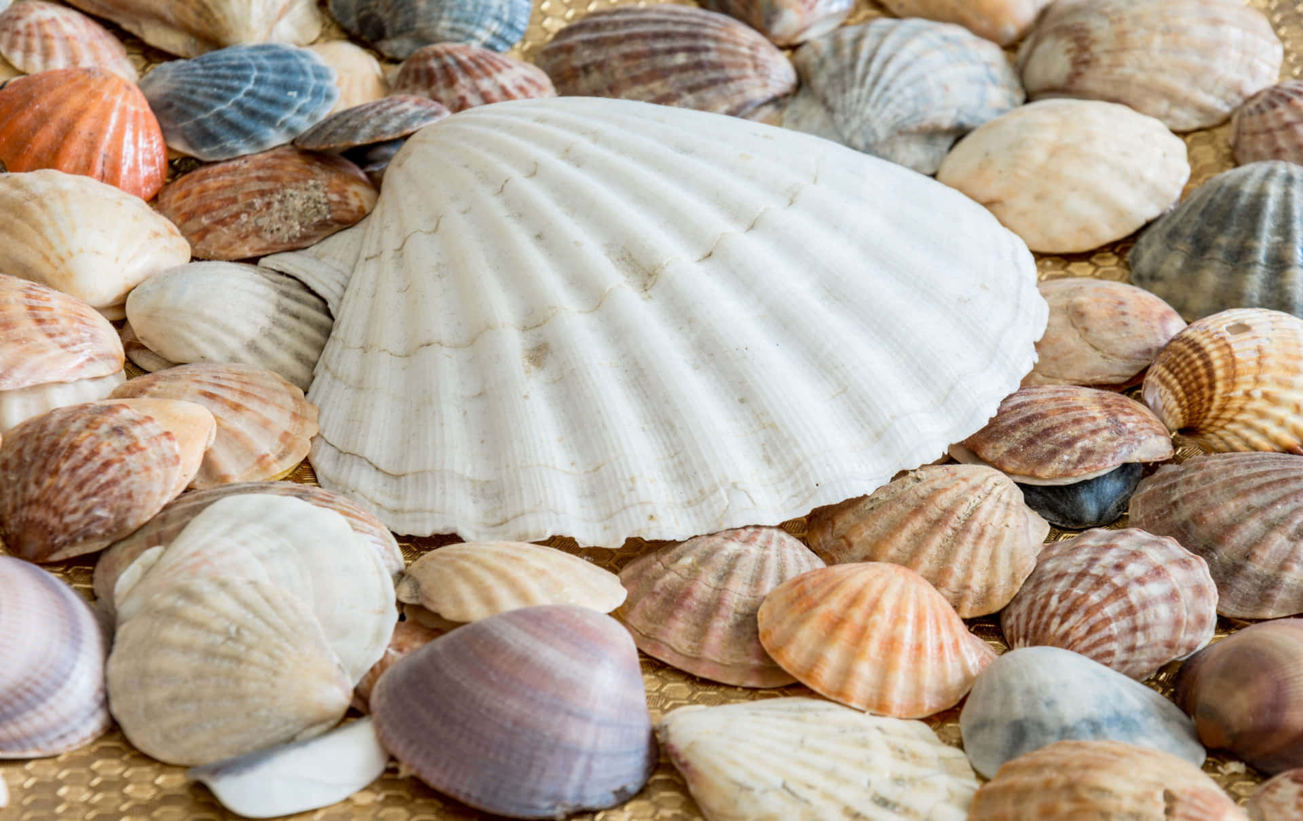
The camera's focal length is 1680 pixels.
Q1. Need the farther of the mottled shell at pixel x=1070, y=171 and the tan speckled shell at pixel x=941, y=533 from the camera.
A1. the mottled shell

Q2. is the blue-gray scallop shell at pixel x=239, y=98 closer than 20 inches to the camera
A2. yes

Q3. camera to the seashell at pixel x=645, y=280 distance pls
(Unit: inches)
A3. 10.2 inches

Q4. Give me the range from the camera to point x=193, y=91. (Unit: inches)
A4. 11.8 inches

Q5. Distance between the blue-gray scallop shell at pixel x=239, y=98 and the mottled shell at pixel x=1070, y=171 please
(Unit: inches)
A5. 5.9 inches

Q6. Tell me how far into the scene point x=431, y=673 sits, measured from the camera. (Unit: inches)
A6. 8.5 inches

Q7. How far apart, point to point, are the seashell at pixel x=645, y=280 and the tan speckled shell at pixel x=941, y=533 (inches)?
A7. 2.3 inches

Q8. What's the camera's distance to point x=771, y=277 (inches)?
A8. 10.3 inches

